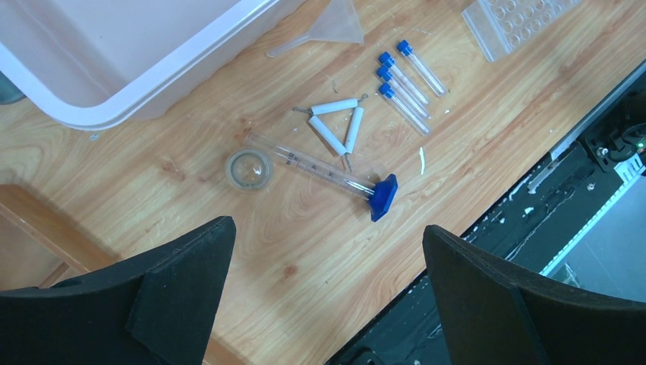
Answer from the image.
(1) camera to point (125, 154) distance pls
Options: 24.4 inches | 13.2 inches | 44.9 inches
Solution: 13.2 inches
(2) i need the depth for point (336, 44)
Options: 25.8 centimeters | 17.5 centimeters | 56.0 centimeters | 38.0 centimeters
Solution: 38.0 centimeters
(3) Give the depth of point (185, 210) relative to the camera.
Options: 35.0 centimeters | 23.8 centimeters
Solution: 35.0 centimeters
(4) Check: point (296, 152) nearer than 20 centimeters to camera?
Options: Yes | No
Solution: No
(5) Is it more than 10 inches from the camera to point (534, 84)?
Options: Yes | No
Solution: Yes
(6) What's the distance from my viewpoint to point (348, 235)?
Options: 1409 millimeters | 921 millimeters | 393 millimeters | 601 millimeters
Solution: 393 millimeters
